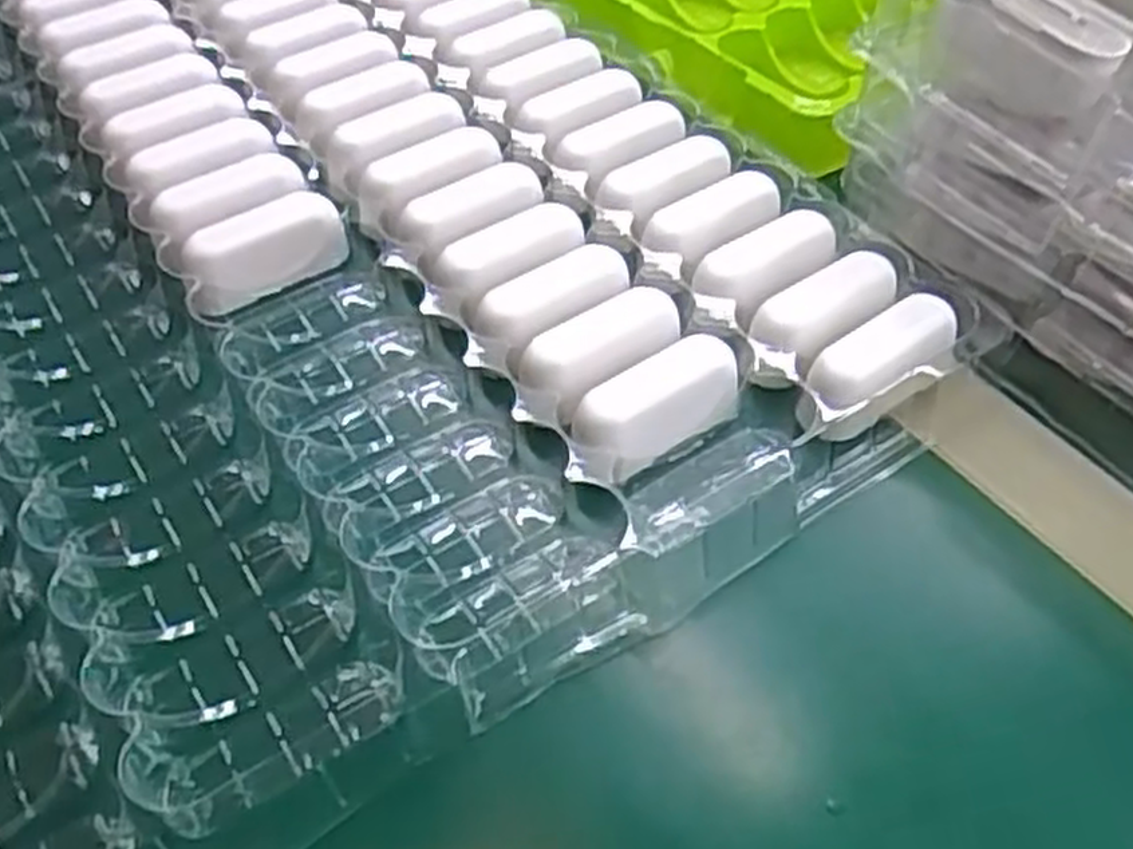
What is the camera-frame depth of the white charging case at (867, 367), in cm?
35.8
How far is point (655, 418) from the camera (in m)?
0.34
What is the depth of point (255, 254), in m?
0.40
